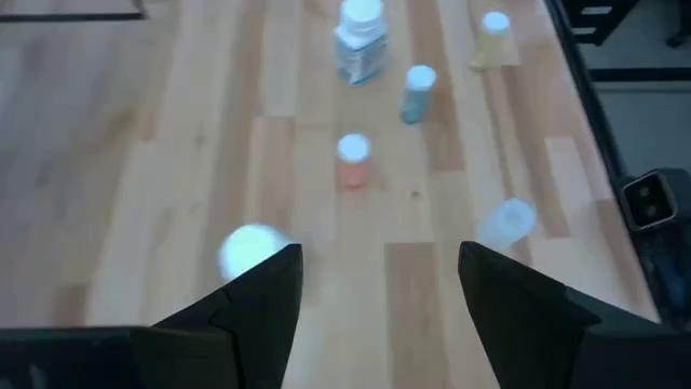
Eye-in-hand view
Q: Cropping slivers off the image's lower edge, which object is lost sooner, the white bottle at (x=510, y=223) or the cap at (x=353, y=145)?
A: the white bottle
Q: Between the white bottle at (x=510, y=223) and the cap at (x=353, y=145), which has the larger pixel column number, counting from the image's left edge: the white bottle at (x=510, y=223) or the cap at (x=353, y=145)?
A: the white bottle
Q: To give the white bottle at (x=510, y=223) more sideways clearance from the small bottle at (x=361, y=32), which way should the white bottle at (x=510, y=223) be slid in the image, left or right?
A: right
